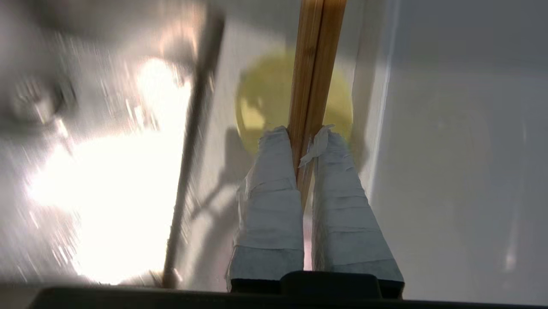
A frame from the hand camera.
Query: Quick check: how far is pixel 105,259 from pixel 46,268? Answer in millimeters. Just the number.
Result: 79
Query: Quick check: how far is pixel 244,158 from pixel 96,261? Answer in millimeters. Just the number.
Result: 333
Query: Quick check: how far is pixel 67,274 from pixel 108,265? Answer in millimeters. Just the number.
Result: 57
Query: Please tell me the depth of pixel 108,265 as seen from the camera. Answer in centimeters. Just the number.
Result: 44.5
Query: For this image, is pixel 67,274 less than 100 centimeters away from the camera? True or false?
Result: True
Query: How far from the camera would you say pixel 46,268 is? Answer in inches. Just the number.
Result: 16.5
